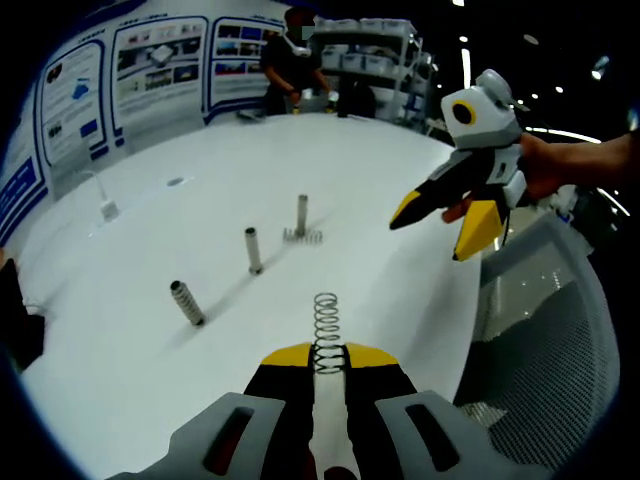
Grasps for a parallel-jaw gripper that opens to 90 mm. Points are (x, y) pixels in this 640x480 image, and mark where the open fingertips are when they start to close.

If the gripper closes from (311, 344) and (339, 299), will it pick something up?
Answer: No

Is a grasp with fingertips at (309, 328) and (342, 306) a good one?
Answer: No

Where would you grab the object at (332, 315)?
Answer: [[305, 313], [347, 320]]

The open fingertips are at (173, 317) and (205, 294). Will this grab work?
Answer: Yes

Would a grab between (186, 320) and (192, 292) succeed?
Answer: Yes

